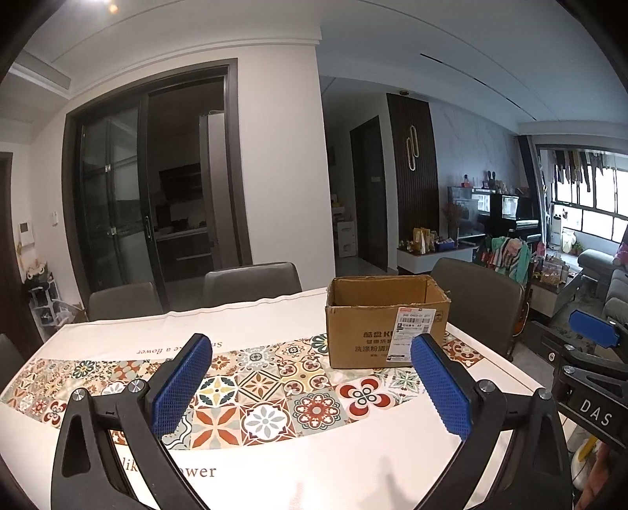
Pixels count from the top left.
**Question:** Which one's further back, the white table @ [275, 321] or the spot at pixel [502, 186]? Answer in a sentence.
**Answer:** Checking the white table @ [275, 321] against the spot at pixel [502, 186], the farther from the camera turns out to be the spot at pixel [502, 186].

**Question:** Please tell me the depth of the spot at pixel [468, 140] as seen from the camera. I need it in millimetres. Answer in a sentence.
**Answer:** The spot at pixel [468, 140] has a depth from the camera of 2639 millimetres.

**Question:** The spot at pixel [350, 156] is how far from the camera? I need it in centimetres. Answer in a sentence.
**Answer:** The spot at pixel [350, 156] lies at roughly 355.7 centimetres from the camera.

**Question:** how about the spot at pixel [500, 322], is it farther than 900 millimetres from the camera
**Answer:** no

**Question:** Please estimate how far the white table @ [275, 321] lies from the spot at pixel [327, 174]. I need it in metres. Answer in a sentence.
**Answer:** Going straight from the white table @ [275, 321] to the spot at pixel [327, 174] covers 1.228 metres.

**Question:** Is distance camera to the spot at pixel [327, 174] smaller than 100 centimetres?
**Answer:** no

